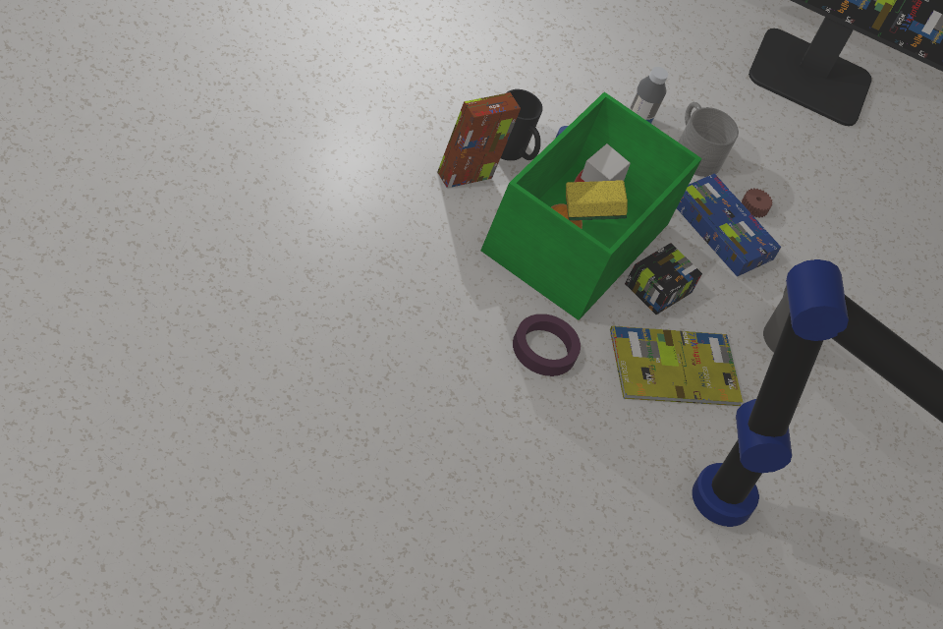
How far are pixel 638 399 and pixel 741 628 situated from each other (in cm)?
42.0

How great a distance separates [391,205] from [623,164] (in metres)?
0.39

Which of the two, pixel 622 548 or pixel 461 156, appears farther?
pixel 461 156

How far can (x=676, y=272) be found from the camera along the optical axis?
3464mm

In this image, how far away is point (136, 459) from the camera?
9.916 feet

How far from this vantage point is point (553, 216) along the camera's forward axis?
3.31 metres

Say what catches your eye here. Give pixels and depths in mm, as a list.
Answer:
- box (663,278): 3448 mm

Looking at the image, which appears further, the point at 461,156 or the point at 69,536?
the point at 461,156

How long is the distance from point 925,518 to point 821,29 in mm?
996

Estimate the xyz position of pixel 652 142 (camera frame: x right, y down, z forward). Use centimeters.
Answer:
(30.2, -28.6, 350.8)

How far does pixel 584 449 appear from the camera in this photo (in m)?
3.25

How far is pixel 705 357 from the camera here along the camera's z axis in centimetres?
342.4

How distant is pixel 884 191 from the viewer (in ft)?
12.48

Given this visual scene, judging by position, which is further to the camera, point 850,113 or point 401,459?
point 850,113

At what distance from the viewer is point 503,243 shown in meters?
3.41

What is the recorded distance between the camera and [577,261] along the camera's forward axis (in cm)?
333.9

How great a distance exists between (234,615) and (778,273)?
120.4 centimetres

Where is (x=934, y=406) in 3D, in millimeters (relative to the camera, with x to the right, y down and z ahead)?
(642, 127, 2914)
